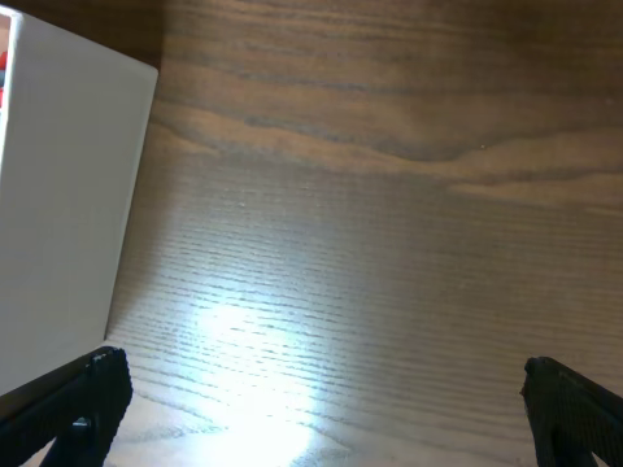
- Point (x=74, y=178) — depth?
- 21.2 centimetres.
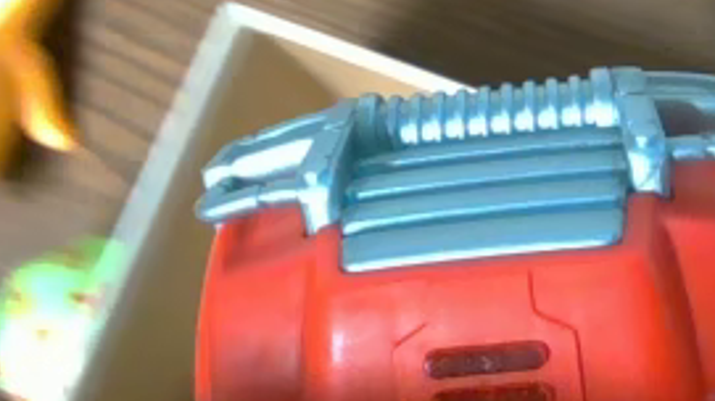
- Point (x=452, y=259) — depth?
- 7.0 centimetres.
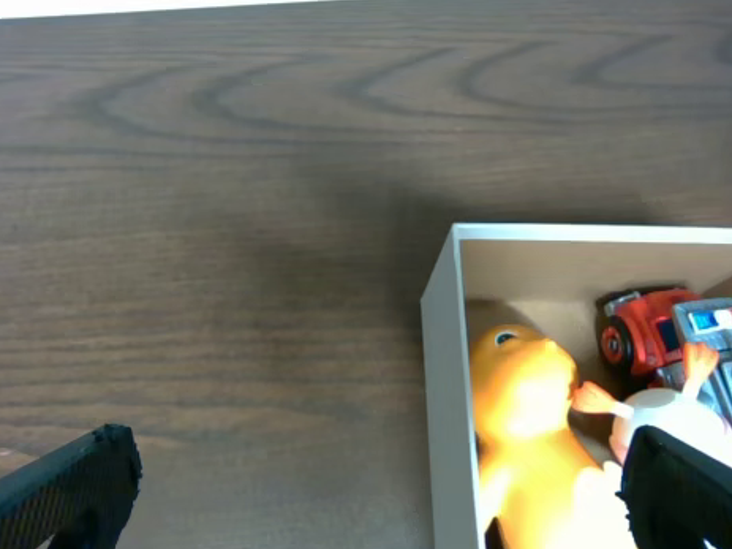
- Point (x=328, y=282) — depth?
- 34.1 centimetres.
